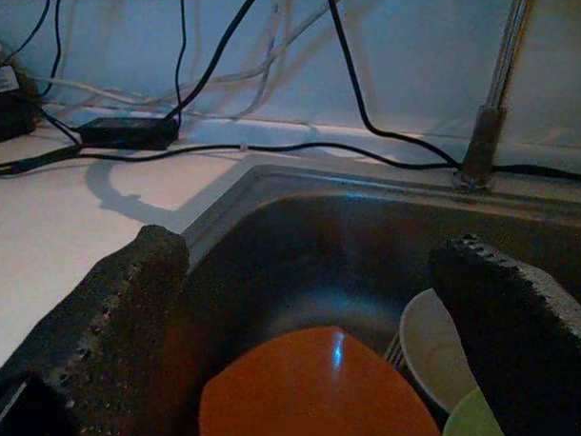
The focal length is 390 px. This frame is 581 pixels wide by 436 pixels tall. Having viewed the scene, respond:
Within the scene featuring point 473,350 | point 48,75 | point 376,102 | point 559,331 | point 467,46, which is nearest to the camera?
point 559,331

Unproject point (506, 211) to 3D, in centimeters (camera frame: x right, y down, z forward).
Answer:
(22.5, -0.6, 39.8)

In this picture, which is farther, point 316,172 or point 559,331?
point 316,172

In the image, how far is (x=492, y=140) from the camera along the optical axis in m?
0.400

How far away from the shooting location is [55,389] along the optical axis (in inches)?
2.04

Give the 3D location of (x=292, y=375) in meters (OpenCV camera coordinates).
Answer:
(0.002, 0.152, 0.368)

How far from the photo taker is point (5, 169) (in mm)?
473

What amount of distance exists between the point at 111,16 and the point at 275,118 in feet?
0.875

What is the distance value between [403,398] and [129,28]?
0.562m

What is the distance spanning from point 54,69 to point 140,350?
0.676 metres

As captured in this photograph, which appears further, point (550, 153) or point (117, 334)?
point (550, 153)

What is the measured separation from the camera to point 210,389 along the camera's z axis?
339mm

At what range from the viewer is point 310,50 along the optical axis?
0.464 m

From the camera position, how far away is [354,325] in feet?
1.521

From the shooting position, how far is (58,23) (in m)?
0.551

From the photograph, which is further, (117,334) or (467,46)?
(467,46)

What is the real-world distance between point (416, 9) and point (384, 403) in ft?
1.327

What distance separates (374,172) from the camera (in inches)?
18.63

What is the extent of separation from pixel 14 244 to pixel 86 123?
0.898ft

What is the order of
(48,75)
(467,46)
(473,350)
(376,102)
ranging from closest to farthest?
(473,350) < (467,46) < (376,102) < (48,75)

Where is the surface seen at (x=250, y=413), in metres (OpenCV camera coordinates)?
(-0.035, 0.174, 0.338)

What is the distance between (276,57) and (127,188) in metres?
0.245

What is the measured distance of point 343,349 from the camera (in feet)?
1.272
